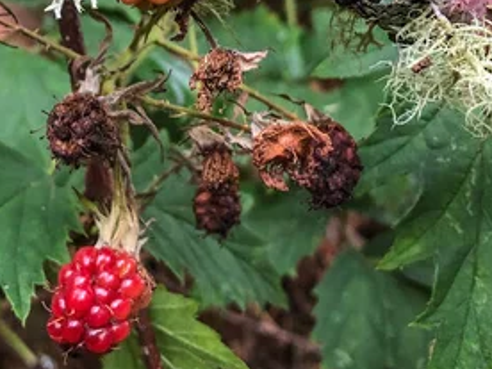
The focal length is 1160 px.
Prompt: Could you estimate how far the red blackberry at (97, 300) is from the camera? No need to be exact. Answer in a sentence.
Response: The red blackberry at (97, 300) is at a depth of 18 cm.

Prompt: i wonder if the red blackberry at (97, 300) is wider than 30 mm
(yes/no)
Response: No

